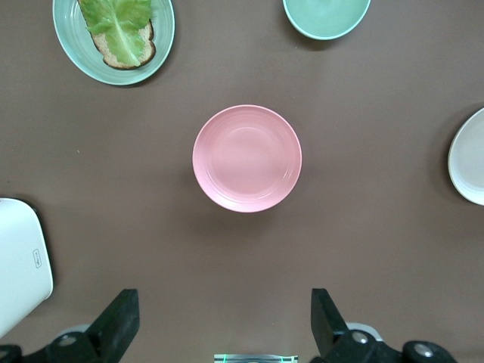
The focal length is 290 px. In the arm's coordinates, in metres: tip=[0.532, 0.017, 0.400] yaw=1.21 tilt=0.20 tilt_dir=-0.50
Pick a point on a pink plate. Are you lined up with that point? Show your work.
Pink plate: at (247, 158)
Going straight down, the gripper lands at: (244, 156)
Error right in the picture ≈ 0.006 m
Error up in the picture ≈ -0.003 m
Picture right, in the arm's axes = (cos(yaw), sin(yaw)) = (cos(1.21), sin(1.21)) = (0.353, 0.936)
Picture up, in the arm's axes = (-sin(yaw), cos(yaw)) = (-0.936, 0.353)
Move = error right × picture right + error up × picture up = 0.006 × (0.353, 0.936) + (-0.003) × (-0.936, 0.353) = (0.005, 0.005) m
Target = tip + move = (0.532, 0.017) + (0.005, 0.005) = (0.537, 0.022) m
Distance to move = √(0.005² + 0.005²) = 0.007 m
Lined up (within 0.02 m)? 0.007 < 0.02, so yes
